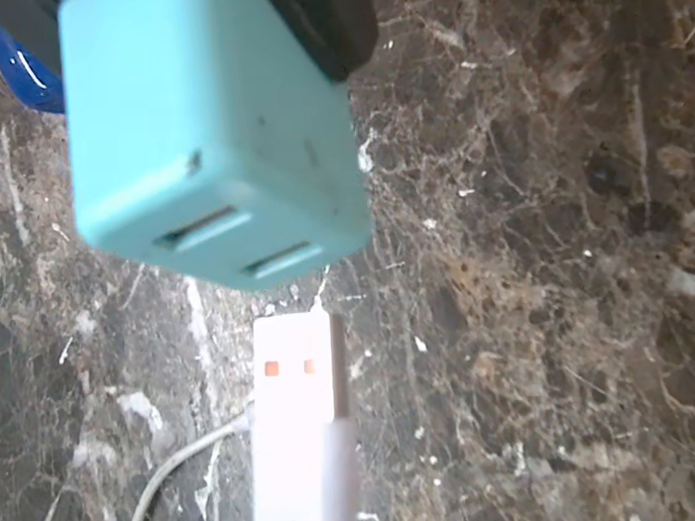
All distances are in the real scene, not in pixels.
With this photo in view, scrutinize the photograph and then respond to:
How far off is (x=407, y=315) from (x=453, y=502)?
0.051 meters

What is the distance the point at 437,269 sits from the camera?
0.205 meters

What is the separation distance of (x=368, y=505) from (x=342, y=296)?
59mm

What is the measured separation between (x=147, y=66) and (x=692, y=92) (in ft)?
0.533

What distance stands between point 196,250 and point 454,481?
141mm

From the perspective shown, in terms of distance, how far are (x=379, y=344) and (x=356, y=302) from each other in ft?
0.045

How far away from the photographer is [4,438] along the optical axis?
25.5 cm

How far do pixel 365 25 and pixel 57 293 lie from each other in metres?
0.194

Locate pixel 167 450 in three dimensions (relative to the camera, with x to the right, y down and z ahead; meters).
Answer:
(-0.063, 0.060, 0.232)

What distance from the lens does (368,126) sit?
0.697 ft

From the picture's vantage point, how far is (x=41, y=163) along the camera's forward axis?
253 mm

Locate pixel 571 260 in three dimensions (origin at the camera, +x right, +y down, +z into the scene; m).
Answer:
(0.062, -0.001, 0.194)

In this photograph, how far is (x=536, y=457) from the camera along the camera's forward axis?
196 millimetres

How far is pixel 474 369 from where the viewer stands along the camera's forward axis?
0.661ft

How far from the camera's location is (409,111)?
208 millimetres

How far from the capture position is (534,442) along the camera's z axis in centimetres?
19.6

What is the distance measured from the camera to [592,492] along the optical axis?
0.629ft

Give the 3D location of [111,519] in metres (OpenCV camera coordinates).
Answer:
(-0.084, 0.084, 0.239)
